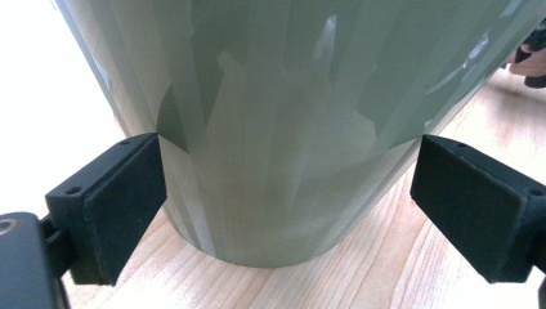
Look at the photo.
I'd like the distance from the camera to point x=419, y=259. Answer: about 185 millimetres
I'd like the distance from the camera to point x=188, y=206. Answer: about 124 millimetres
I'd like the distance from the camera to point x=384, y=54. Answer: about 69 millimetres
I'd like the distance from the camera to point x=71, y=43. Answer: about 334 millimetres
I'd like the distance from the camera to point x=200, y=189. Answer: about 101 millimetres
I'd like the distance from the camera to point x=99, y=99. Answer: about 266 millimetres
